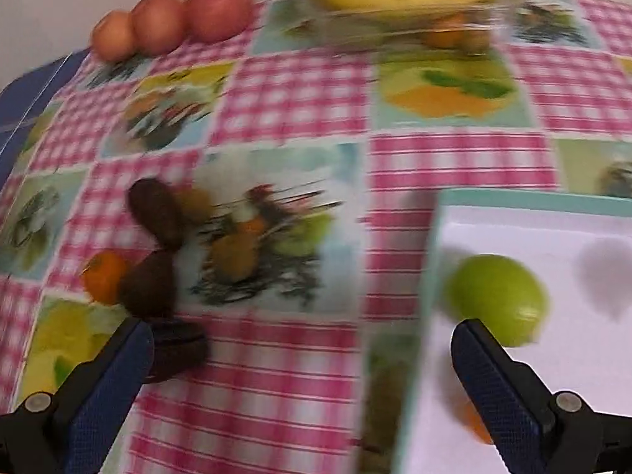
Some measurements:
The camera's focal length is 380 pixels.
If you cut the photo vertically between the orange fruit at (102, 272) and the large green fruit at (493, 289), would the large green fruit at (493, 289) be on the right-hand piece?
Yes
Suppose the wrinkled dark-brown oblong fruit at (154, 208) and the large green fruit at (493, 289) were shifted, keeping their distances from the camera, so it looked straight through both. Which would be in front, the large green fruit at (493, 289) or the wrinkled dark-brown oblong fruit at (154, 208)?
The large green fruit
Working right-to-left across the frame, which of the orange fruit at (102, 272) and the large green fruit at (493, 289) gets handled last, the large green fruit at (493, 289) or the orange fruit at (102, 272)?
The orange fruit
